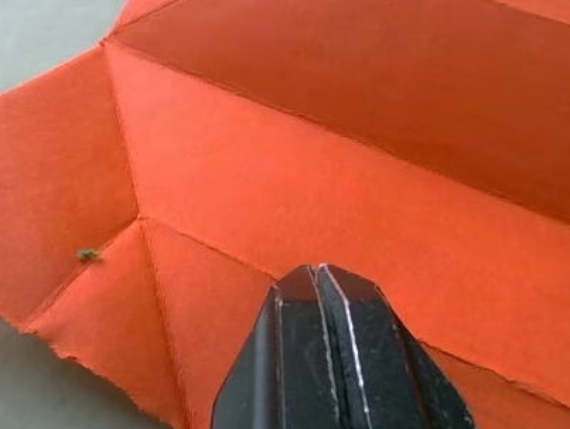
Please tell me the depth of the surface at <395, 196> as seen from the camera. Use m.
0.120 m

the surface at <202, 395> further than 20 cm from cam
no

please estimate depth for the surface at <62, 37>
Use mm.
144 mm

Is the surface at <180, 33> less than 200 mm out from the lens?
yes

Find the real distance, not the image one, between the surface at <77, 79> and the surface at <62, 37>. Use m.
0.024 m

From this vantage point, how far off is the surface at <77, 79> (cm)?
12.7 cm

